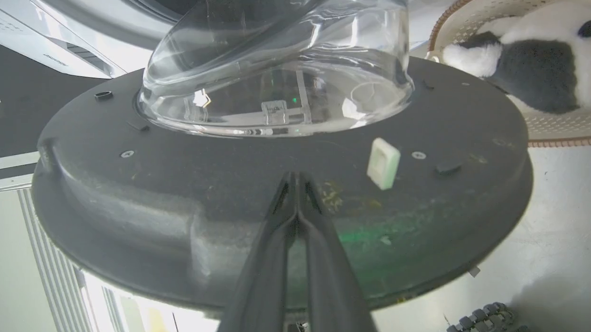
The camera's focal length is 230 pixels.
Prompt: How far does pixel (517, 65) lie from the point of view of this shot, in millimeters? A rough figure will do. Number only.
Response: 338

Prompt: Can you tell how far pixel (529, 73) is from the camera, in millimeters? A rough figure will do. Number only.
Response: 327

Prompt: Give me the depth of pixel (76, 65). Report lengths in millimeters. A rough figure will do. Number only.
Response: 396

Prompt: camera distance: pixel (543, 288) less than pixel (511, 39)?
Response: No.

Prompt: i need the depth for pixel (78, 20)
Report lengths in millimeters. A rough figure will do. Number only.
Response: 271

